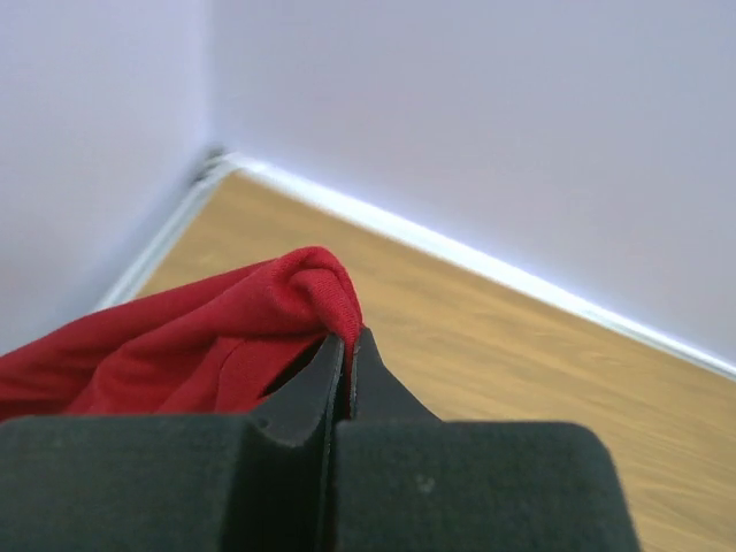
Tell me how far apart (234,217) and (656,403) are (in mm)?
656

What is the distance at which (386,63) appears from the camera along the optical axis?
51.7 cm

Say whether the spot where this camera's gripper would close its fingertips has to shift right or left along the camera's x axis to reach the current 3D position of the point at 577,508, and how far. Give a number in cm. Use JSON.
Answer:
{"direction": "right", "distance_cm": 2.0}

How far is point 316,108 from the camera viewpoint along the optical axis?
58.8cm

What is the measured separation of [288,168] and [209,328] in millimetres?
556

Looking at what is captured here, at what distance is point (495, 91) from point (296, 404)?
1.672 ft

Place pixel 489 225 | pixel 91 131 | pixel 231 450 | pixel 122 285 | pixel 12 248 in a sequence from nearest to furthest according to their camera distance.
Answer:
pixel 231 450
pixel 12 248
pixel 91 131
pixel 122 285
pixel 489 225

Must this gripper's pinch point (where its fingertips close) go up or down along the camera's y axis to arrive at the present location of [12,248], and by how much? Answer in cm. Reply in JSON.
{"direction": "up", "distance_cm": 4.7}

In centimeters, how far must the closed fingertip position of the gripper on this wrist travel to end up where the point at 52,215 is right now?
41.1

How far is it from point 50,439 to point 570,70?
54.6 cm

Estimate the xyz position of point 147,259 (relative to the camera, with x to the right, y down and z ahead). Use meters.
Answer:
(-0.274, -0.027, 0.550)

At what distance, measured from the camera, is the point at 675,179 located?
52.8cm

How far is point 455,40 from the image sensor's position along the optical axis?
1.565 ft

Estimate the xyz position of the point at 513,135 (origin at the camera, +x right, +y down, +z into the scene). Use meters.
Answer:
(0.172, -0.177, 0.542)

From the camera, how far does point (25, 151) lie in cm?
36.2

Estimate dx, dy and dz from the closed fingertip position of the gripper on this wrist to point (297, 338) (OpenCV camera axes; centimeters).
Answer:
(-1.8, 0.0, 0.0)

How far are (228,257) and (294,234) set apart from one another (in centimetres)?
9.9

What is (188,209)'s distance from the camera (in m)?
0.605

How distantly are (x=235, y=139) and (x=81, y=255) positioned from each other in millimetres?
277

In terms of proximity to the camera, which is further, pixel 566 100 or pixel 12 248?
pixel 566 100

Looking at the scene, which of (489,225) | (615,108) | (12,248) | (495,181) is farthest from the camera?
(489,225)

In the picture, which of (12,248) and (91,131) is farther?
(91,131)

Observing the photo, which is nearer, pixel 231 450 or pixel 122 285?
pixel 231 450

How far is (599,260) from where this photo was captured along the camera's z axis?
0.652 m

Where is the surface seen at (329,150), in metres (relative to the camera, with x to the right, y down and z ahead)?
(-0.058, -0.185, 0.633)

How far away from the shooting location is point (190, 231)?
23.10 inches

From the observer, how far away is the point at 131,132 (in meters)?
0.494
